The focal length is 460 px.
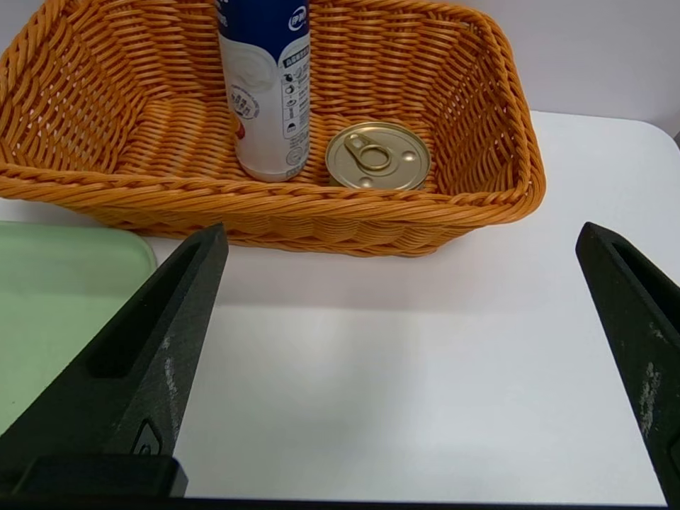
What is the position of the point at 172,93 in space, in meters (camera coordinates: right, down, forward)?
(-0.131, -0.126, 0.368)

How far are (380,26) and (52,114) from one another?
22.1 cm

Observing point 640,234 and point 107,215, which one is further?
point 640,234

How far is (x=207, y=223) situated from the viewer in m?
0.29

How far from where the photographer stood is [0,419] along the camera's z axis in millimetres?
241

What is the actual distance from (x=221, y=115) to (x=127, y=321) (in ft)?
1.01

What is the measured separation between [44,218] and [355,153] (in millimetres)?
218

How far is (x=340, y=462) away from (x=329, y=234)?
0.420 ft

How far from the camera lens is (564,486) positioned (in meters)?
0.24

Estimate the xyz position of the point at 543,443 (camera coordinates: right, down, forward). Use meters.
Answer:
(0.114, 0.106, 0.251)

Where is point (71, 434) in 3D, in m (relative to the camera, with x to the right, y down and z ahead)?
(-0.038, 0.025, 0.065)

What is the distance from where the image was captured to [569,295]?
0.31 meters

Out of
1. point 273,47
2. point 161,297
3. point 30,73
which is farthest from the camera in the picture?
point 30,73

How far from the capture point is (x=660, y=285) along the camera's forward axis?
0.09m

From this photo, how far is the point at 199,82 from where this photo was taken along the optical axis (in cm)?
36.3

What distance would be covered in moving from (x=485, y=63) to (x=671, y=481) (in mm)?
291

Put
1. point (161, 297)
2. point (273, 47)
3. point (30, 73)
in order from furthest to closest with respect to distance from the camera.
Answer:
point (30, 73), point (273, 47), point (161, 297)

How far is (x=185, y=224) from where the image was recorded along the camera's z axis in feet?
0.95

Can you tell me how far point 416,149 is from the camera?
302 millimetres

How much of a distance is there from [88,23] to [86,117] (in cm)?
6.3

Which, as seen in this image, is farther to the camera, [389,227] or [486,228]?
[486,228]

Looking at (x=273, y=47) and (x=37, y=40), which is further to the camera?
(x=37, y=40)

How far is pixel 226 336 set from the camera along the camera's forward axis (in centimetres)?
28.0
